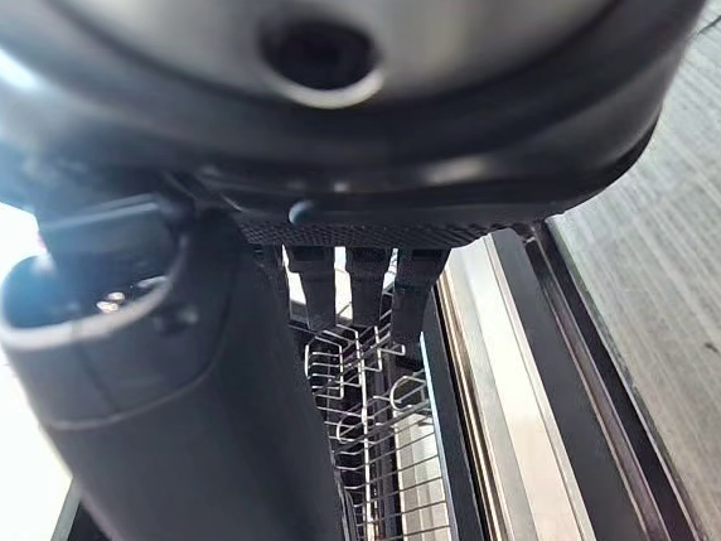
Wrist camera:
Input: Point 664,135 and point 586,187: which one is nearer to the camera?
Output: Point 586,187 is in front.
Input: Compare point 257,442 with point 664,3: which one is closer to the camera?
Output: Point 664,3 is nearer.
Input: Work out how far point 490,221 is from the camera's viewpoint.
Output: About 69mm.
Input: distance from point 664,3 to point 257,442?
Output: It's about 83mm.
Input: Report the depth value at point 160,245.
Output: Roughly 54mm from the viewpoint.
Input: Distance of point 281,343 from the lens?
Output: Point 281,343 sits about 69mm away.
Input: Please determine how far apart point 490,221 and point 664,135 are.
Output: 891mm
